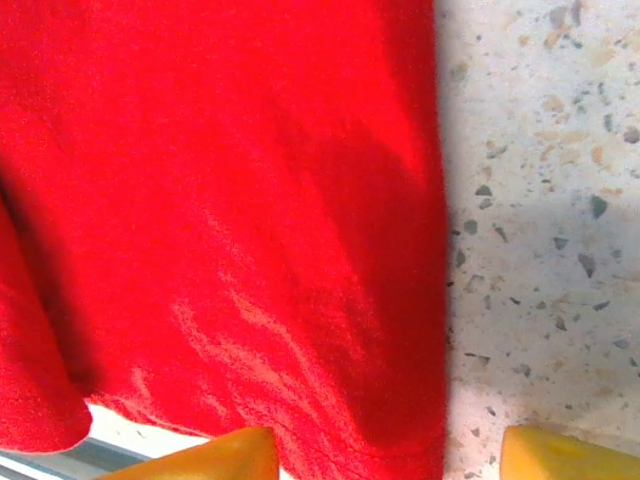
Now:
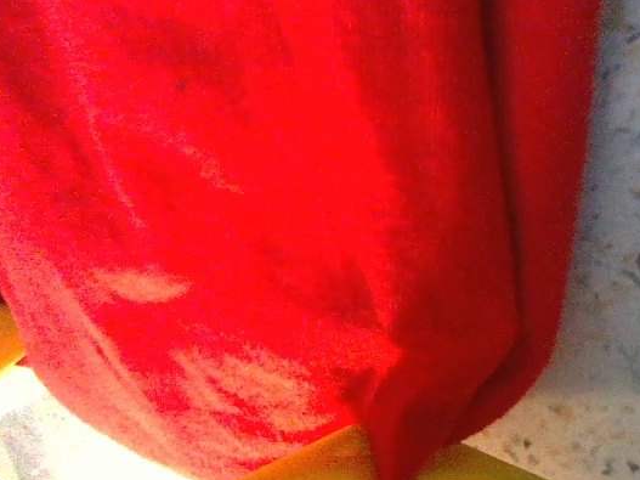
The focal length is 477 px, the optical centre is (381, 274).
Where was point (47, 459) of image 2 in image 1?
out of view
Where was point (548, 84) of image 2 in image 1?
moved
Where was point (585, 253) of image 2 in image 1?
moved
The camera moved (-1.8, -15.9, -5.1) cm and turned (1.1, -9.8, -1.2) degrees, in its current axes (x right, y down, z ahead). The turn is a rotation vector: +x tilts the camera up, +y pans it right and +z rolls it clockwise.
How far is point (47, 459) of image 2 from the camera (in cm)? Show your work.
Same point in image 1: out of view, so can't triangulate
Depth ~ 32.2 cm
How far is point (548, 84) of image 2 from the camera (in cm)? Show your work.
Same point in image 1: it moved, so can't triangulate
Depth ~ 5.7 cm
